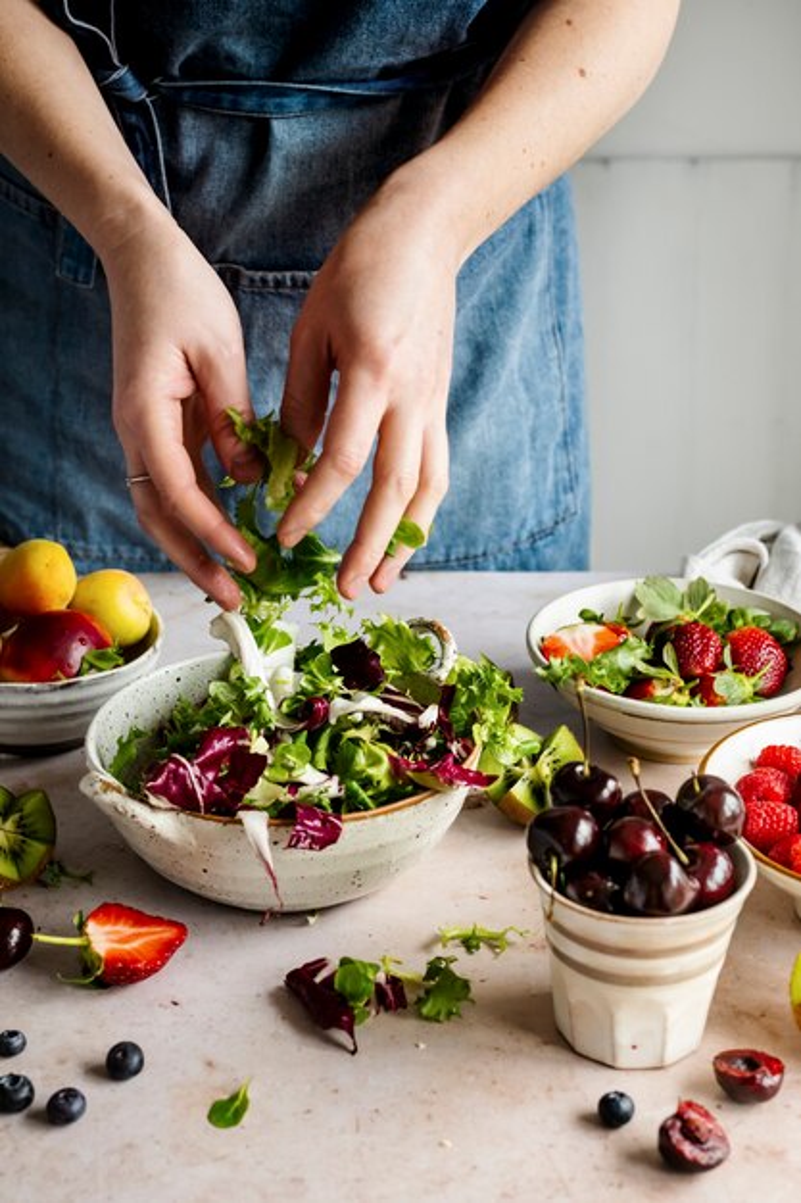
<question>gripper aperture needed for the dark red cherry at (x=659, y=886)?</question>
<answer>2.9 cm</answer>
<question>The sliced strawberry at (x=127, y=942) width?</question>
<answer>It's about 3.2 cm across.</answer>
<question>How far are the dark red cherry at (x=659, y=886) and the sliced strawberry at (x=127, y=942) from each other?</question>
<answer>About 23.0 cm, straight-line.</answer>
